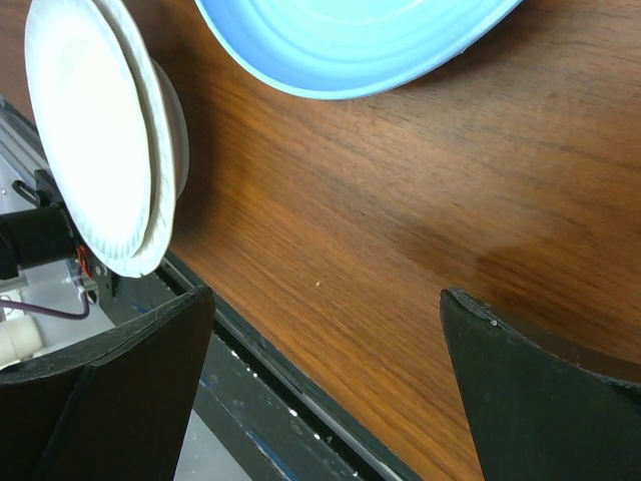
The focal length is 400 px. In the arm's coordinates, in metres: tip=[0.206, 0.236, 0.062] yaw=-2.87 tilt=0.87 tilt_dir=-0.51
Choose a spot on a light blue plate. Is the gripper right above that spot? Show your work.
Light blue plate: at (350, 39)
Going straight down, the gripper lands at: (398, 258)
Error right in the image ≈ -0.023 m
Error up in the image ≈ 0.097 m
Image right, in the arm's axes = (cos(yaw), sin(yaw)) = (cos(-2.87), sin(-2.87)) = (-0.963, -0.268)
Image up, in the arm's axes = (-sin(yaw), cos(yaw)) = (0.268, -0.963)
Move = error right · image right + error up · image up = -0.023 · (-0.963, -0.268) + 0.097 · (0.268, -0.963) = (0.048, -0.087) m
New position = tip + move = (0.206, 0.236) + (0.048, -0.087) = (0.254, 0.149) m
Distance to move = √(0.048² + (-0.087)²) = 0.099 m
Lined up (within 0.02 m)? 0.099 ≥ 0.02, so no
